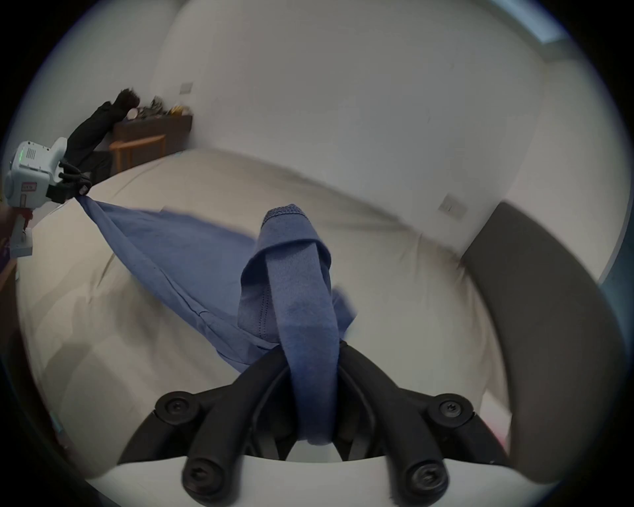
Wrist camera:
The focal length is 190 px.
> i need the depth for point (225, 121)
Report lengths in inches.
40.1
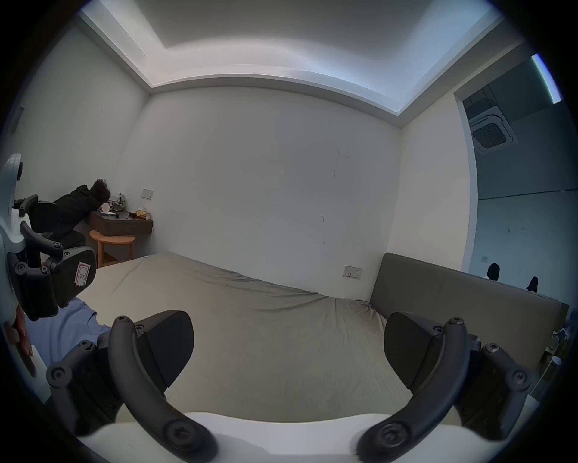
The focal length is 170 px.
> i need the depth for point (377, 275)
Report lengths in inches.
57.4
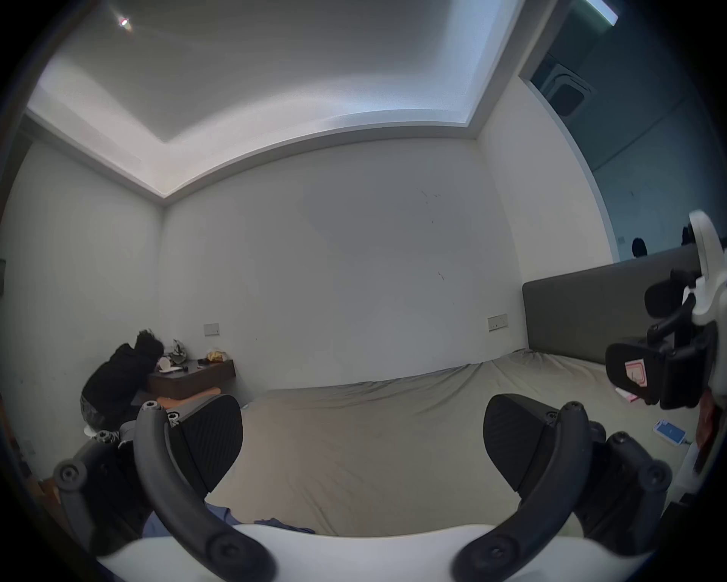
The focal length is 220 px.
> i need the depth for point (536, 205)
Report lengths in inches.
41.9
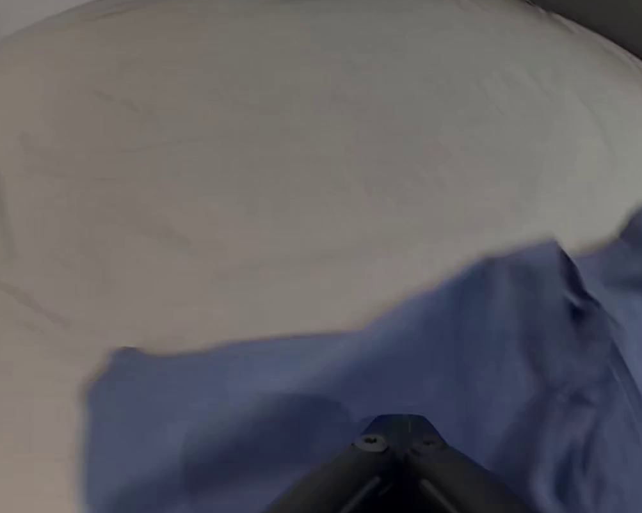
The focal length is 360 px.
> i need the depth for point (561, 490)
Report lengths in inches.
4.6
